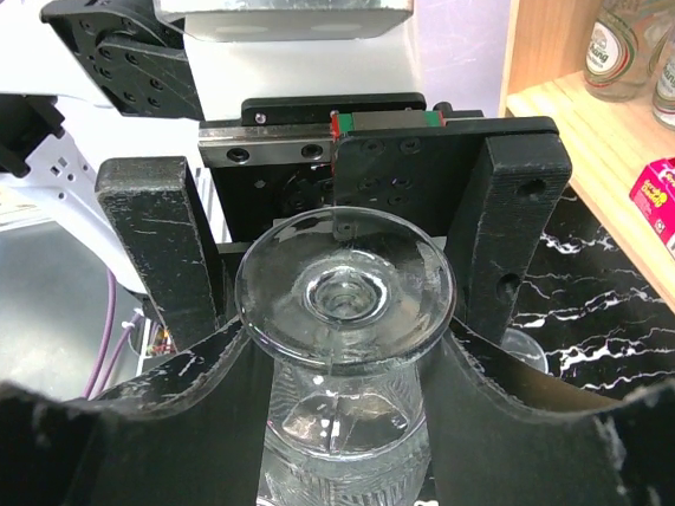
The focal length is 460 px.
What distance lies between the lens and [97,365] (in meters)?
0.66

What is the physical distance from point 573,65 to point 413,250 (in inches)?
19.07

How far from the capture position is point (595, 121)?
46.1 cm

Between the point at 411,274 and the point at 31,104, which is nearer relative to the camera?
the point at 411,274

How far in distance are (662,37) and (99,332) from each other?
2.544ft

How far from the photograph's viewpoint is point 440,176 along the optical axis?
0.13 m

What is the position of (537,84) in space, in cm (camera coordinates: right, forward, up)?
(22.3, 50.5, 18.8)

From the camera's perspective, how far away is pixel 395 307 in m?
0.12

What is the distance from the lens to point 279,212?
0.495 feet

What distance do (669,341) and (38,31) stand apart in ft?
2.15

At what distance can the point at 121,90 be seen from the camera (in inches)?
8.25

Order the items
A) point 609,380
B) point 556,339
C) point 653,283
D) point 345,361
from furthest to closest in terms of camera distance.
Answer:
1. point 556,339
2. point 609,380
3. point 653,283
4. point 345,361

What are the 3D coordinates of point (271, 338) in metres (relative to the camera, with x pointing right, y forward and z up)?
(-0.015, 0.105, -0.019)

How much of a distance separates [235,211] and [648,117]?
0.47 metres

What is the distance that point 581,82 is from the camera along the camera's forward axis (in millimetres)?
495

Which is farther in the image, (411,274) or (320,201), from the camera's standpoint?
(320,201)

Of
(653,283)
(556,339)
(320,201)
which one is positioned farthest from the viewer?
(556,339)

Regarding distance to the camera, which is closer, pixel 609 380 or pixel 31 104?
pixel 31 104

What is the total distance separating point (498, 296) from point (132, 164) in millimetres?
106

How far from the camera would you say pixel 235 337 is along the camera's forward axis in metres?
0.11

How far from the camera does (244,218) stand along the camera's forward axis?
152 mm

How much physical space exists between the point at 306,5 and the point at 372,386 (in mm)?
84

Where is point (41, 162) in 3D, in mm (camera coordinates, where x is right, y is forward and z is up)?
(-249, 394, 76)
